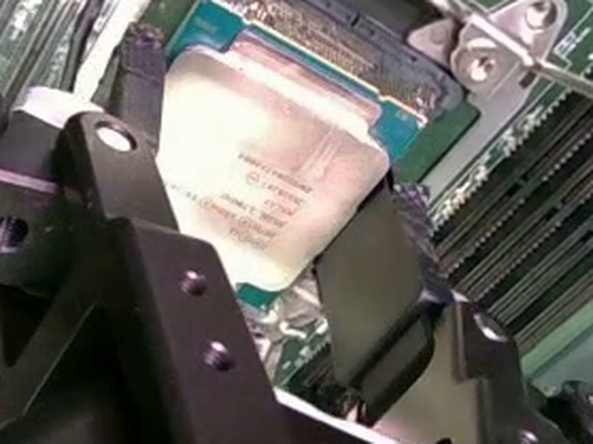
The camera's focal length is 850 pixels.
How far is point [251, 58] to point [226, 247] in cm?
4
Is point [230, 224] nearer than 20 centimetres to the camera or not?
Yes
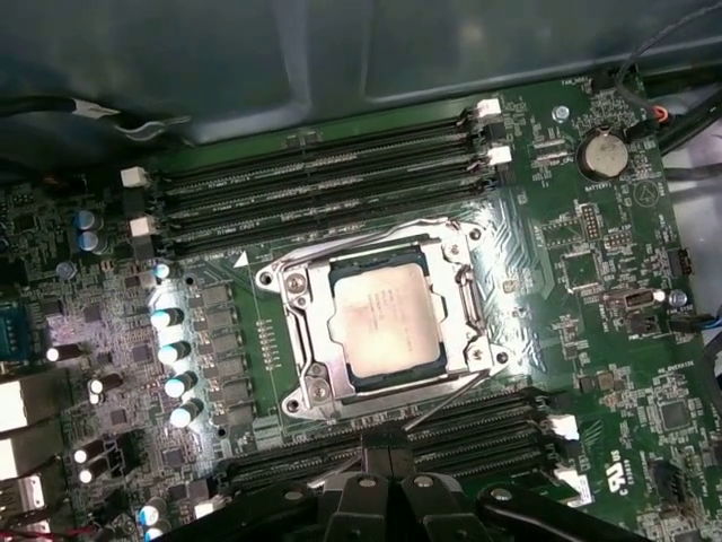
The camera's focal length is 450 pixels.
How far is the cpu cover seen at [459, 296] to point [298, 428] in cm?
9
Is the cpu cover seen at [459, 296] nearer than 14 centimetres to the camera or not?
No
